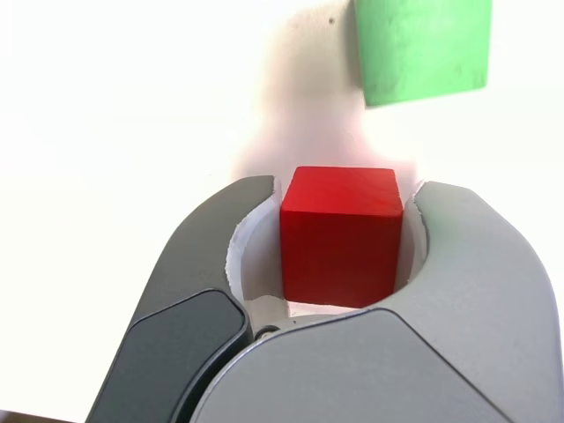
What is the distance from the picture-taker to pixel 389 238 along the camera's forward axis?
0.341 ft

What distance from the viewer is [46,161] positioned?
209mm

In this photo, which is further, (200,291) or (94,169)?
(94,169)

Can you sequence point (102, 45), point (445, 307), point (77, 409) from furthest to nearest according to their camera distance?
point (77, 409), point (102, 45), point (445, 307)

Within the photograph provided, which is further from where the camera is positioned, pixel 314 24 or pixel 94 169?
pixel 94 169

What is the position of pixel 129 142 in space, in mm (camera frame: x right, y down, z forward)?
(-84, -39, 192)

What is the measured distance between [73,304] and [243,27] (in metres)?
0.249

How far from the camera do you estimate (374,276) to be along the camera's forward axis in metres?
0.111

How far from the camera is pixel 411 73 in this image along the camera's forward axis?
0.115 metres

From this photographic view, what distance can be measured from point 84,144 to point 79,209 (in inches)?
1.88

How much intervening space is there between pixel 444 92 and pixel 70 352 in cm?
35.8

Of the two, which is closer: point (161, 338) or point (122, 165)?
point (161, 338)

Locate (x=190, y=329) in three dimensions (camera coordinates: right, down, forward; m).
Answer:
(-0.017, 0.023, 0.067)

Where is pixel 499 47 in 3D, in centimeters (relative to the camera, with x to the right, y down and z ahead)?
(9.1, -6.8, 14.0)

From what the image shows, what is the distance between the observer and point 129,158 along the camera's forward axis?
19.7cm

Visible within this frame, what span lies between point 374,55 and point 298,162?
0.246 feet

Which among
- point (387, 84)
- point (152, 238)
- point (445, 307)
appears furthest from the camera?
point (152, 238)

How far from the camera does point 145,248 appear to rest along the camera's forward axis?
23.0cm

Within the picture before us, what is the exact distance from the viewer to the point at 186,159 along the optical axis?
0.627ft

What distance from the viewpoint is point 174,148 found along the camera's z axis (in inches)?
7.45

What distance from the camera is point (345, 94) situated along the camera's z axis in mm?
160

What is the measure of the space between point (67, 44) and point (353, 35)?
141 millimetres

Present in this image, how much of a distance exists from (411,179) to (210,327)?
0.140 metres
